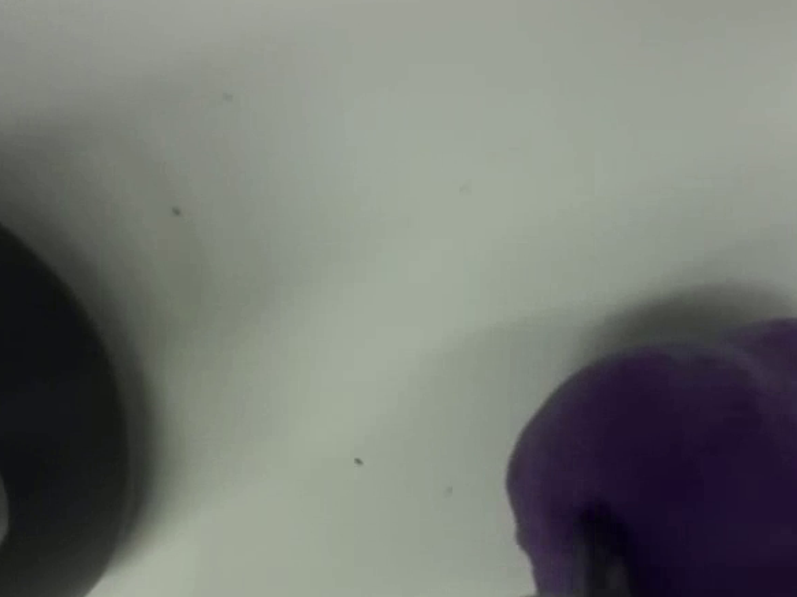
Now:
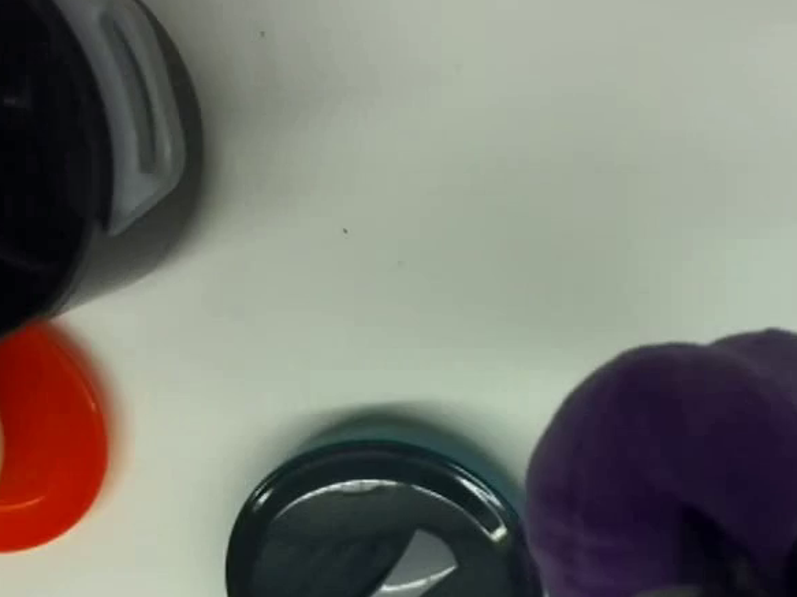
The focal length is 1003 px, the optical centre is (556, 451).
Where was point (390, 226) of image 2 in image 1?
[412, 443]
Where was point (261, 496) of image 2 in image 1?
out of view
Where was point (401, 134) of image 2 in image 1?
[397, 310]
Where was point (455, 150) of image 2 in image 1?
[482, 315]
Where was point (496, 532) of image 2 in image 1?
out of view
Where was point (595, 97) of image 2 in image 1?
[679, 185]
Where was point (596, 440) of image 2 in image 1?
moved
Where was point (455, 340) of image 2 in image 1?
hidden
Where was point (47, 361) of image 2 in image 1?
out of view
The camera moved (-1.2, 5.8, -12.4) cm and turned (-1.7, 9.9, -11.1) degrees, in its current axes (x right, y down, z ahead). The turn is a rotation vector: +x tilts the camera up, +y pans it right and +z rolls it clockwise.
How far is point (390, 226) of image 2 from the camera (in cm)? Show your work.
Same point in image 1: (412, 443)
Lens distortion: small
With the camera's turn undone = (412, 443) rotated by (1.7, -9.9, 11.1) degrees = (237, 366)
Shift in x = 237 - 390 = -153 px
Pixels from centre = 237 - 556 = -319 px
Depth = (focal length * move right - pixels from centre * move ahead) / shift = (1003 * (-1.2) - (-319) * (-12.4)) / (-153) = (-1203.6 - 3955.6) / (-153) = -5159.2 / (-153) = 33.7 cm
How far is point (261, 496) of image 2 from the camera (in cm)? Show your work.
Same point in image 1: out of view, so can't triangulate
Depth ~ 34.5 cm
